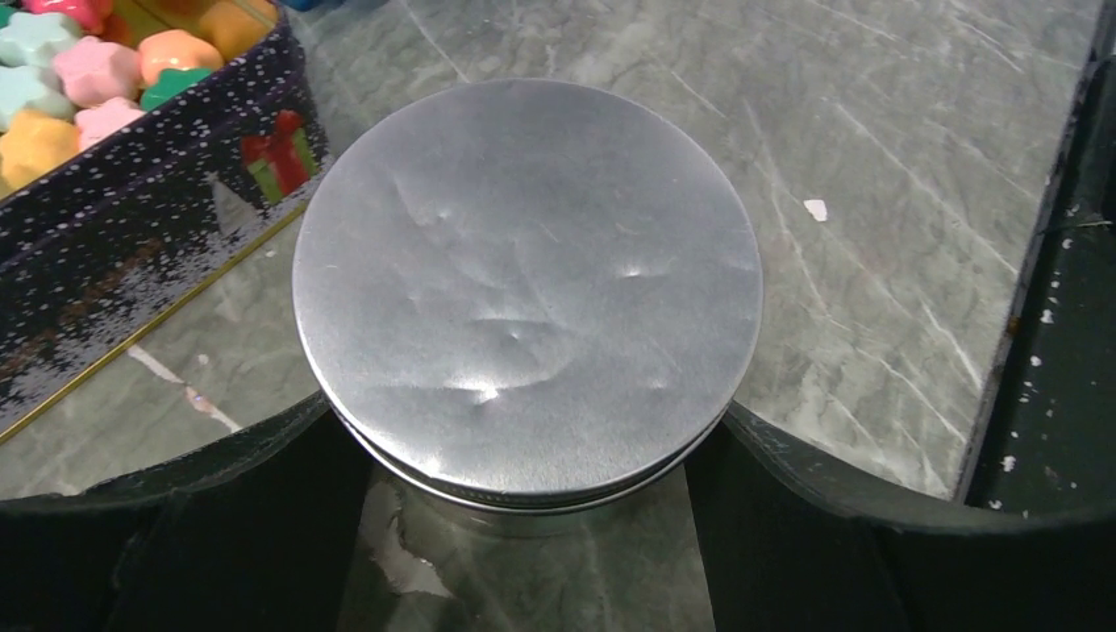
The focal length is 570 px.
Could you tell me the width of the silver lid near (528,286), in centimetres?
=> Approximately 7.8 cm
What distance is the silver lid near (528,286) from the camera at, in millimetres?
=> Approximately 95 mm
